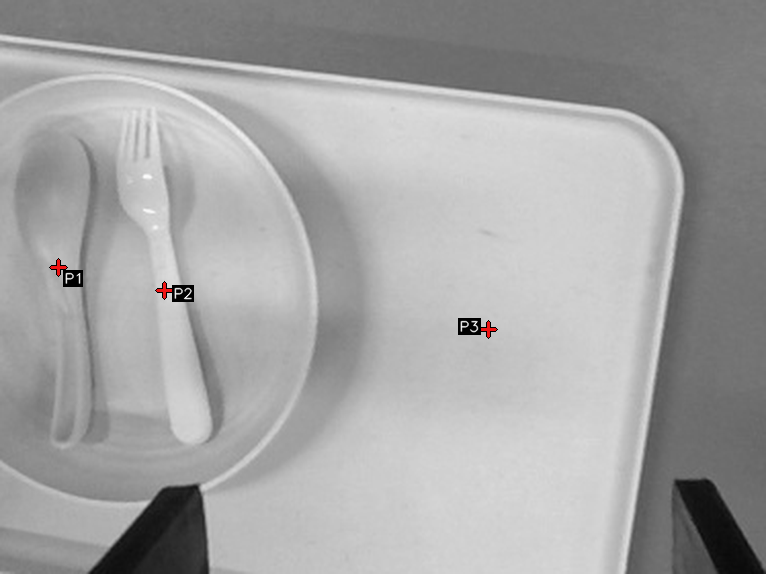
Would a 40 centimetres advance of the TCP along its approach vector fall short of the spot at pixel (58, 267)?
No
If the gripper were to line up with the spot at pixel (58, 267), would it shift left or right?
Left
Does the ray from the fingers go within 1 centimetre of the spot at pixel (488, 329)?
No
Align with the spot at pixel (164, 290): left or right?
Left
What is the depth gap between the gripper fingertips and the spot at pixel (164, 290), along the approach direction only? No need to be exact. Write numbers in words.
Twenty-one centimetres
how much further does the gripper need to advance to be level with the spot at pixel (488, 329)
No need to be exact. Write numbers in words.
Twenty centimetres
